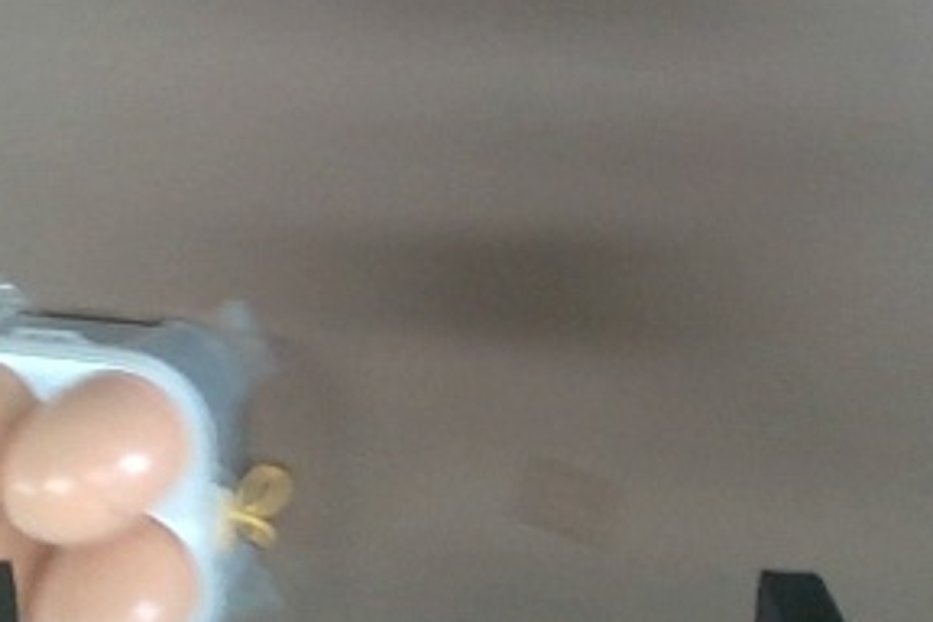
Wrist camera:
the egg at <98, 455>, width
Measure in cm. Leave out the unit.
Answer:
5.0
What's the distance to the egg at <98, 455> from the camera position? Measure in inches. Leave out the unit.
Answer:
13.1
